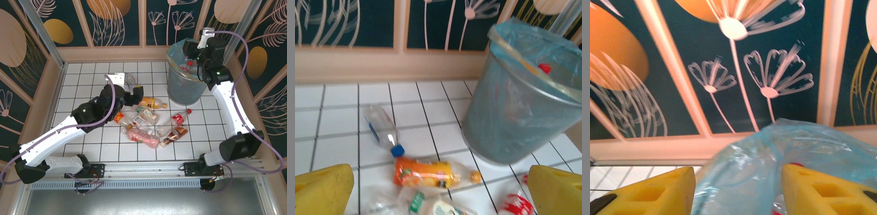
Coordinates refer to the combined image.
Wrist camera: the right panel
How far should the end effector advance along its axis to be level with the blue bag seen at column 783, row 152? 13.7 cm.
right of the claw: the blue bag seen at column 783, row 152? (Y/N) Y.
